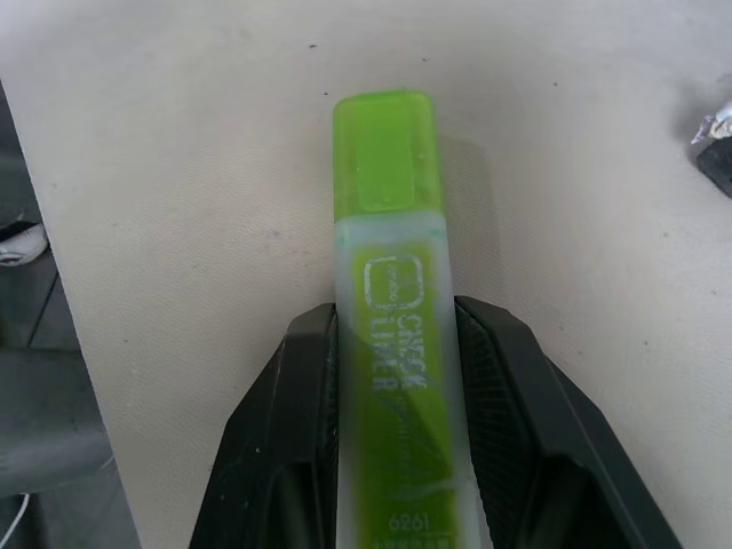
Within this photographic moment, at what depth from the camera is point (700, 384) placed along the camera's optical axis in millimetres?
94

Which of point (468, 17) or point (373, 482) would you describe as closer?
point (373, 482)

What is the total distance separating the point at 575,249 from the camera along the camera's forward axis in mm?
106

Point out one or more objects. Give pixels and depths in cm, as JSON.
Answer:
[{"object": "green highlighter", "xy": [395, 296], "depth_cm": 8.5}]

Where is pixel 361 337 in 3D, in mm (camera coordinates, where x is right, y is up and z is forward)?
(0, -12, 84)

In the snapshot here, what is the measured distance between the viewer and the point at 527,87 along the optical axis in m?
0.121

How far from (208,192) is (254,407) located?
0.074 m

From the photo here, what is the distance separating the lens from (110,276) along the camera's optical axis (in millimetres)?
115

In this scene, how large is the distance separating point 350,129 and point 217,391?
65 mm

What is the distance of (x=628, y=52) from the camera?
0.401ft

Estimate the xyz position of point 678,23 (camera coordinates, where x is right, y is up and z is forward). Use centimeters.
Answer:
(8.9, 7.0, 12.4)

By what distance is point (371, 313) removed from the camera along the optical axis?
85mm

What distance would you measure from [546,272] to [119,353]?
0.338 ft

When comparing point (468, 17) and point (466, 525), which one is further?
point (468, 17)

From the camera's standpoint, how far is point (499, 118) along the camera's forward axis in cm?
11.9

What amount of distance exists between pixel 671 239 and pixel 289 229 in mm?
92

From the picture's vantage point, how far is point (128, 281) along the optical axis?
0.114 metres
